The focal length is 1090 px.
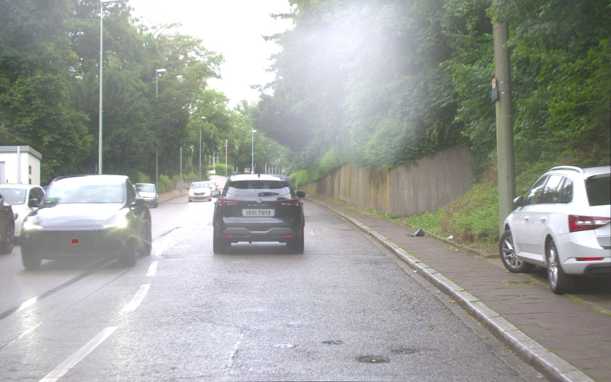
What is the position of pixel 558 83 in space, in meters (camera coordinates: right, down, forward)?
(5.71, -2.29, 24.34)

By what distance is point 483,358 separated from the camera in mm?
9414

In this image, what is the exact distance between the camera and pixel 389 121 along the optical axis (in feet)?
135

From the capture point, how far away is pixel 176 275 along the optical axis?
1700 centimetres

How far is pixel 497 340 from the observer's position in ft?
34.4

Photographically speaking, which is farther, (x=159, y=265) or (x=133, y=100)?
(x=133, y=100)

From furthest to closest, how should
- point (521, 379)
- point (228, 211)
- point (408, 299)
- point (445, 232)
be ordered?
point (445, 232) > point (228, 211) > point (408, 299) > point (521, 379)

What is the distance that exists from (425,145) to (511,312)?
26.3 meters

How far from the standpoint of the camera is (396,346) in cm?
1006

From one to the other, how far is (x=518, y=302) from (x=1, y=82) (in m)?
45.9

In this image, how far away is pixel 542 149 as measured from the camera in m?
24.2

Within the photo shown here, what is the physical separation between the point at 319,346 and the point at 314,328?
118 cm

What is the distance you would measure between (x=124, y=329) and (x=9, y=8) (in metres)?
47.4

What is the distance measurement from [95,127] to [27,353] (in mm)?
48485

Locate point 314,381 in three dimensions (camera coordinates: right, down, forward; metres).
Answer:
(0.09, 1.51, 8.52)

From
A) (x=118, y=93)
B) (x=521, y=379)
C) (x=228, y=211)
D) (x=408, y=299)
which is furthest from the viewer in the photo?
(x=118, y=93)

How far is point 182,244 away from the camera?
83.3 ft

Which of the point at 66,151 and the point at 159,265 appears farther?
the point at 66,151

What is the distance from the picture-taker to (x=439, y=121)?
1478 inches

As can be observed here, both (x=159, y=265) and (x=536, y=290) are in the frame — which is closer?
(x=536, y=290)

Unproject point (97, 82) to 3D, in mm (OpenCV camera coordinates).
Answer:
(-12536, -6333, 66511)

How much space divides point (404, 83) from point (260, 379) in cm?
3151

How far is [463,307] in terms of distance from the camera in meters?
13.0
